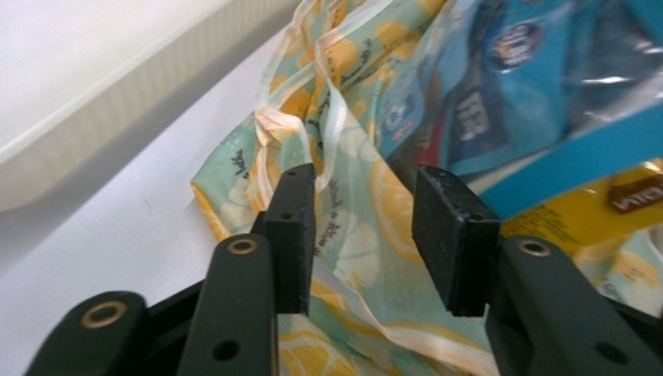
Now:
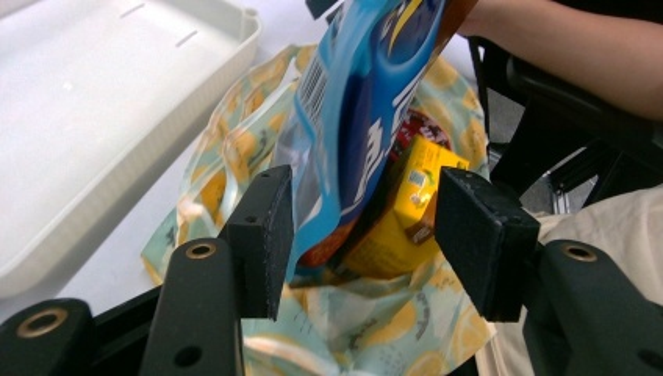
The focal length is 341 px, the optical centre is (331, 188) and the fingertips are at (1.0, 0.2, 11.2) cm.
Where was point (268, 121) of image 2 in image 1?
[374, 29]
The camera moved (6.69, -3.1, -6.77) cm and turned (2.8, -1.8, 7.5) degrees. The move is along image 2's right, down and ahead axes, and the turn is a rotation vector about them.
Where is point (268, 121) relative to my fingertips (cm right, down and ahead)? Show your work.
In image 1: (374, 29)
Lens distortion: small
Corrected for the turn = (374, 29) rotated by (-2.8, 1.8, -7.5) degrees = (364, 43)
Disparity in x = 364 - 268 = 96 px
Pixels from centre = 364 - 331 = 33 px
Depth = (focal length · move right - pixels from centre · move ahead) / disparity = (341 · 6.69 - 33 · (-6.77)) / 96 = (2281.29 - (-223.41)) / 96 = 2504.7 / 96 = 26.1 cm
Right of the camera = (x - centre x) · depth / focal length = (268 - 331) · 26.1 / 341 = -4.8 cm
Down from the camera = (y - centre y) · depth / focal length = (121 - 188) · 26.1 / 341 = -5.1 cm
From the fingertips = (right, down, depth) - fingertips = (-4.8, -5.1, 26.1) - (1.0, 0.2, 11.2) = (-5.8, -5.3, 14.9) cm
Between the fingers? no
